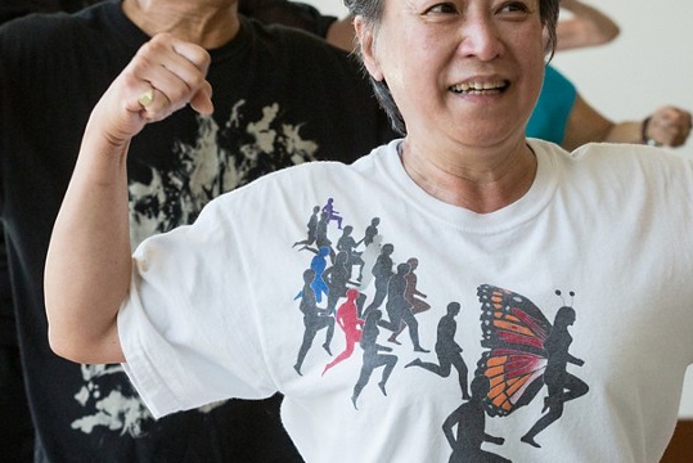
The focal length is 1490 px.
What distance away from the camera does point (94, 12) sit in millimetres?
2021

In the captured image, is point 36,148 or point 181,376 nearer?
point 181,376

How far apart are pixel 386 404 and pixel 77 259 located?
319 millimetres

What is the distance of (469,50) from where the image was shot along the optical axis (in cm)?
141

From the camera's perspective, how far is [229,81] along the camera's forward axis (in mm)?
1983

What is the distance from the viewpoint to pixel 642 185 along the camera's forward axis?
146 cm

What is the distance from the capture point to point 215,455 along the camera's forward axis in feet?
6.18

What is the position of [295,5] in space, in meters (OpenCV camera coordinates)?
(-0.09, -0.40, 2.63)

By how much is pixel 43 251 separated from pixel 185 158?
0.71 feet

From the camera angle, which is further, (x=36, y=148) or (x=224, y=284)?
(x=36, y=148)

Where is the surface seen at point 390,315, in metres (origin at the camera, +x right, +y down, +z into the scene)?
(0.04, 0.08, 1.38)

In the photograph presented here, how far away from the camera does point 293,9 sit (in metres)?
2.60

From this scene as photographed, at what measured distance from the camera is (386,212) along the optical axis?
1.43m

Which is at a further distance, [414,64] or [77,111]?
[77,111]

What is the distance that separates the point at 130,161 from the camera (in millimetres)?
1898

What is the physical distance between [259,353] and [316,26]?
1293 mm

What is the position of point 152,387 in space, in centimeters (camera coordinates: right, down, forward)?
(-19, 15, 144)

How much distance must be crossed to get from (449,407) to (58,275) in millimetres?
390

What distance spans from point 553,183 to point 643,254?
11cm

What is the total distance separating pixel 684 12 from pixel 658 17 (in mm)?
99

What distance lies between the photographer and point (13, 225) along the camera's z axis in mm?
1882
